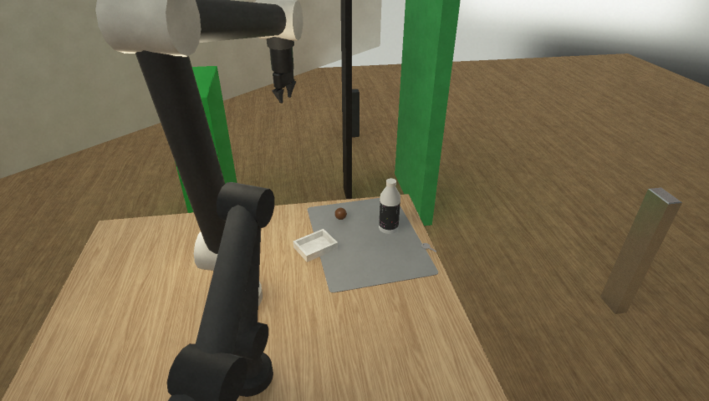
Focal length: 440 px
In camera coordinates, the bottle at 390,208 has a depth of 1.33 m.
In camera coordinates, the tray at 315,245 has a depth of 1.33 m.
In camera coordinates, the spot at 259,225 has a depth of 0.79 m.
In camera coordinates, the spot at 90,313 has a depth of 1.11 m.
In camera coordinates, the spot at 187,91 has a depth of 0.75 m.
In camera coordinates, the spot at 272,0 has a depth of 1.20 m.
